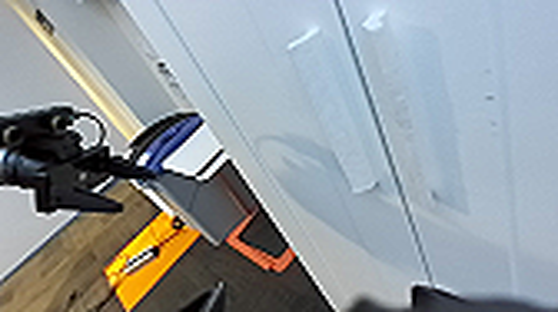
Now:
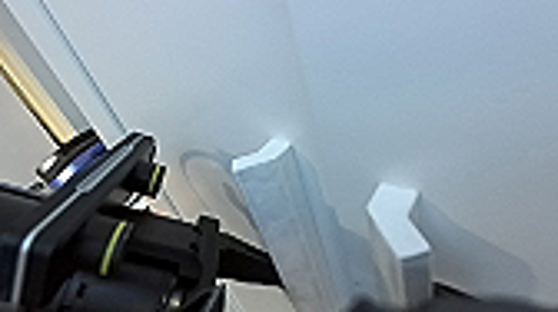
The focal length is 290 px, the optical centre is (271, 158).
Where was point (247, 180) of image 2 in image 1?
[294, 54]
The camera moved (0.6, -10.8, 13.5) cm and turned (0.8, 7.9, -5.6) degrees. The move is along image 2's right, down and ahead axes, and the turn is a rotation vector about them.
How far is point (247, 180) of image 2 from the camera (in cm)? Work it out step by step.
Same point in image 1: (294, 54)
Lens distortion: small
With the camera's turn undone = (294, 54) rotated by (-0.8, -7.9, 5.6) degrees = (264, 60)
Shift in y = 60 - 180 = -120 px
Pixels from centre = 60 - 158 = -98 px
Depth = (focal length * move down - pixels from centre * move ahead) / shift = (290 * (-10.8) - (-98) * 13.5) / (-120) = (-3132 - (-1323)) / (-120) = -1809 / (-120) = 15.1 cm
